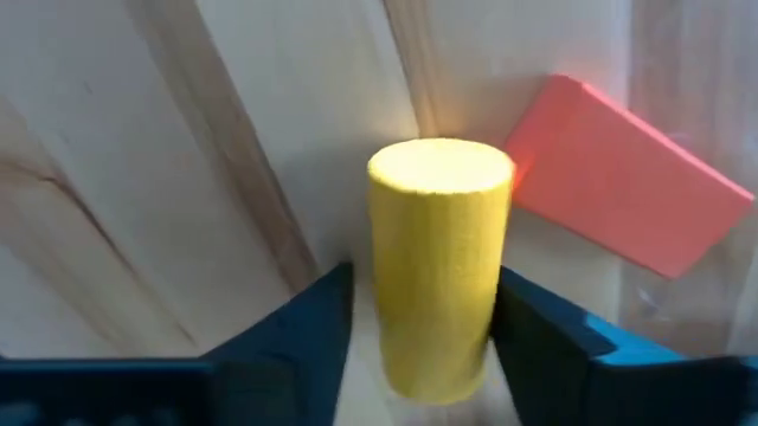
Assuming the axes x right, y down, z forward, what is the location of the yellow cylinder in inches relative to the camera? (0.4, 0.2, 2.8)
